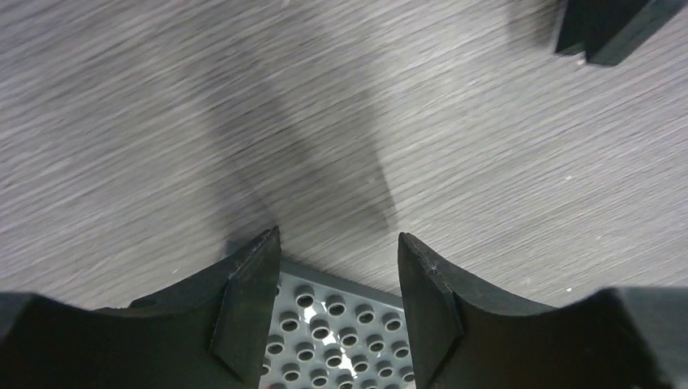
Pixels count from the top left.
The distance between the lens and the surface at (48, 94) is 11.1 cm.
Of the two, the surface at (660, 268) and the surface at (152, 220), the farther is the surface at (660, 268).
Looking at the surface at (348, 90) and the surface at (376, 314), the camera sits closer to the surface at (348, 90).
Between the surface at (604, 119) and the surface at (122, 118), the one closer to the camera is the surface at (122, 118).
